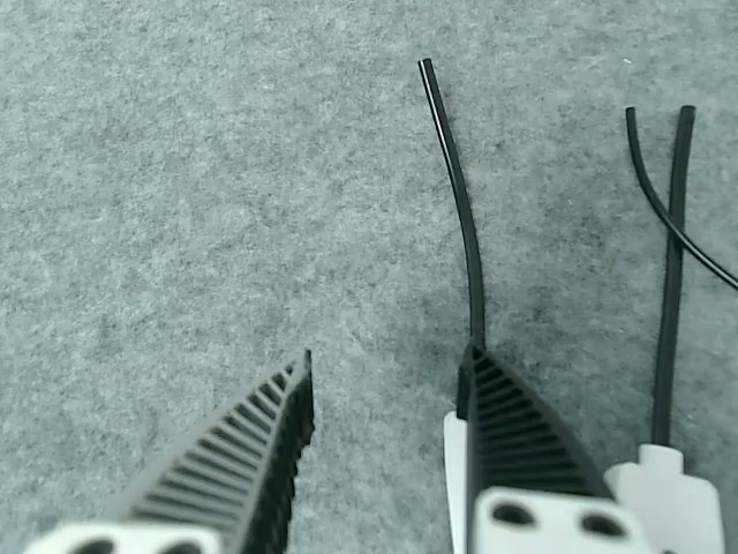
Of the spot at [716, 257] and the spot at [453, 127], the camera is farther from the spot at [453, 127].
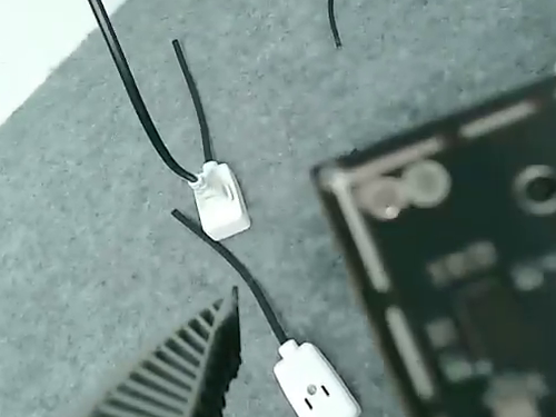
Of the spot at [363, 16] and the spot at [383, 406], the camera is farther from the spot at [363, 16].
